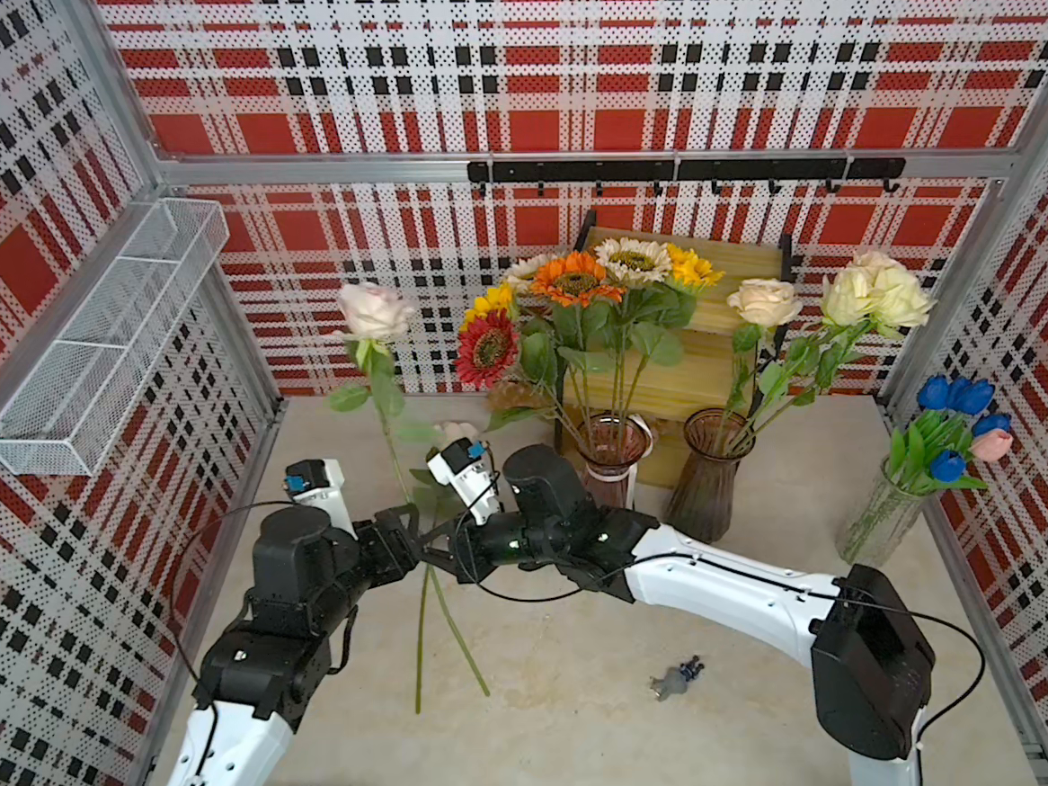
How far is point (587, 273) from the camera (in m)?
0.774
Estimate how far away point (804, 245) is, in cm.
104.6
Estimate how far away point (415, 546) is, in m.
0.684
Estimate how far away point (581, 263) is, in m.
0.778
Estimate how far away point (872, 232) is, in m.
1.029
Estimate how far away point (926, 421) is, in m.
0.855
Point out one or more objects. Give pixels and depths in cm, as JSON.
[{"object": "yellow flower back", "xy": [501, 295], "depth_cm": 75.4}, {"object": "beige daisy flower", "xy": [641, 266], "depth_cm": 74.9}, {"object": "orange flower in pile", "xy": [572, 282], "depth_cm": 75.2}, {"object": "clear glass vase", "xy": [894, 513], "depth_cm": 89.7}]
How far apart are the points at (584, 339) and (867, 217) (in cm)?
52.4
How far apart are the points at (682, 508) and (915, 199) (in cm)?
57.3
